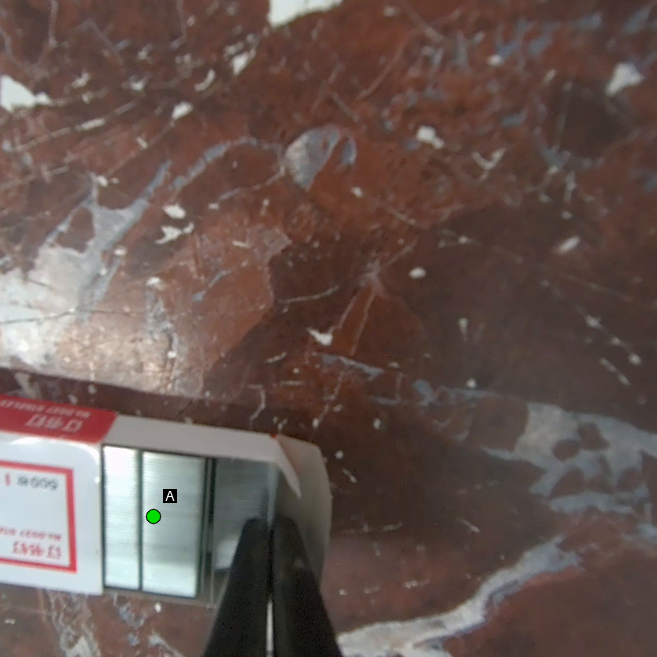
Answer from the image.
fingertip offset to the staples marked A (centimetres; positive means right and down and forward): [-2, -1, 0]
